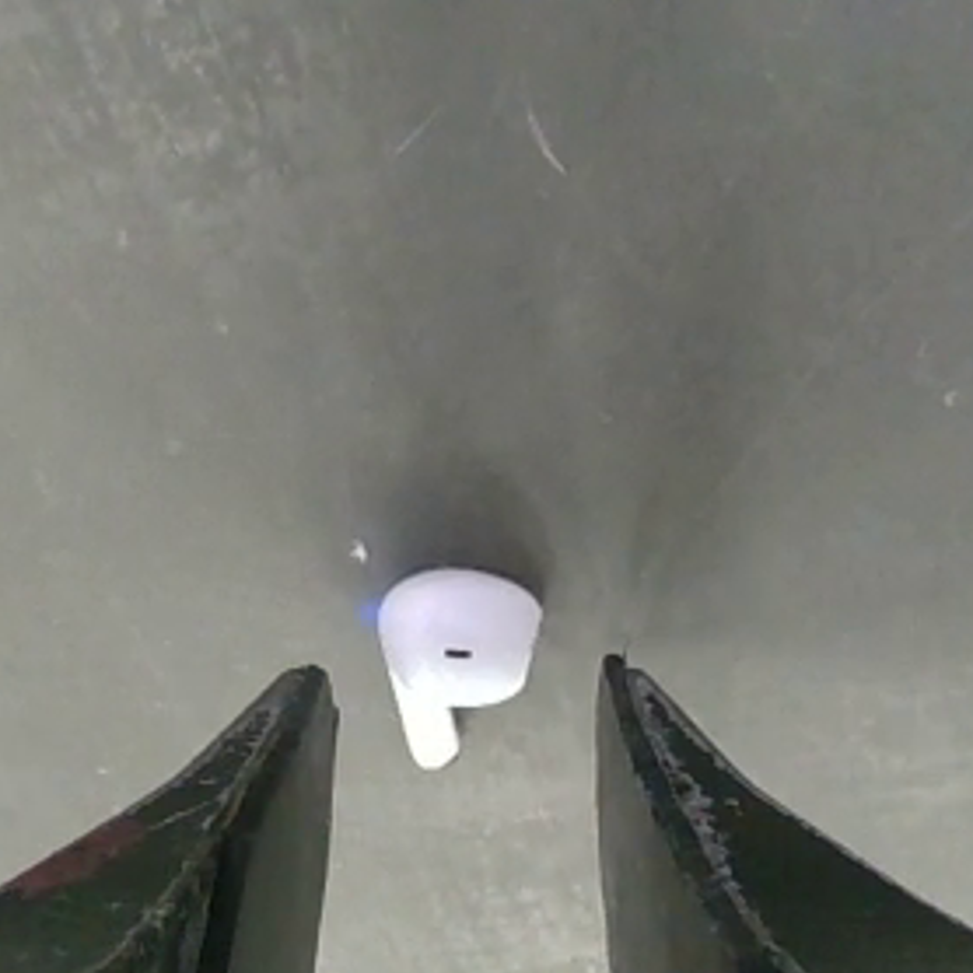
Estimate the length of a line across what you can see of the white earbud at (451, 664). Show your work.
Real size ~ 1.7 cm
Opposite edges: (394, 680), (532, 642)
Size in pixels = sqrt((532 - 394)**2 + (680 - 642)**2) = 143 px
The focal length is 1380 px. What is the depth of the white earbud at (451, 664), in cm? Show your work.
Depth = focal length * real size / size in pixels = 1380 * 1.7 / 143 = 16.4 cm
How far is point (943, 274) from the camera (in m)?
0.126
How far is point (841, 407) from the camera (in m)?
0.136
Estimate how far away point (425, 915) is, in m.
0.194
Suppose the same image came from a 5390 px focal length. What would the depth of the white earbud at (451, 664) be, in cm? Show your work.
Depth = focal length * real size / size in pixels = 5390 * 1.7 / 143 = 64.1 cm
